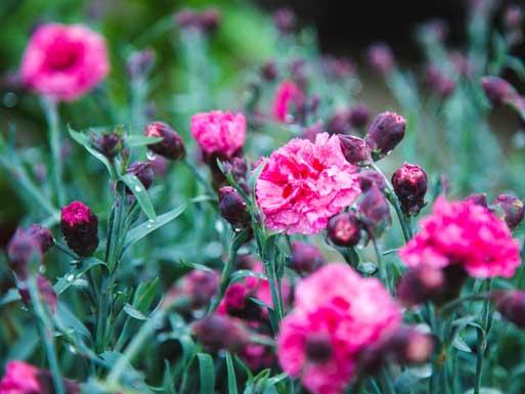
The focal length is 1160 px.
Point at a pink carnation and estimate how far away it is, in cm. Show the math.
Pixel: (336, 323)
Endpoints: (302, 382), (364, 278)
Size in the image = √((364 - 302)² + (382 - 278)²) = 121 px
Actual size ≈ 4.1 cm
Distance from the camera = focal length × actual size / size in the image = 1160 × 4.1 / 121 = 39.3 cm
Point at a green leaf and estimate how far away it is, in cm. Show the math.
Pixel: (152, 225)
Endpoints: (126, 241), (184, 207)
Size in the image = √((184 - 126)² + (241 - 207)²) = 67 px
Actual size ≈ 2.9 cm
Distance from the camera = focal length × actual size / size in the image = 1160 × 2.9 / 67 = 50.2 cm
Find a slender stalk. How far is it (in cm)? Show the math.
Pixel: (54, 147)
Endpoints: (49, 99), (60, 206)
Size in the image = √((60 - 49)² + (206 - 99)²) = 108 px
Actual size ≈ 6.2 cm
Distance from the camera = focal length × actual size / size in the image = 1160 × 6.2 / 108 = 66.6 cm
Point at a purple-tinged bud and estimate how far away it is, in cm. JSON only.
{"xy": [523, 308], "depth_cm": 41.8}
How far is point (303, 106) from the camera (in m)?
0.620
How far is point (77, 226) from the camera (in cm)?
48.6
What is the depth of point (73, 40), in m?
0.761
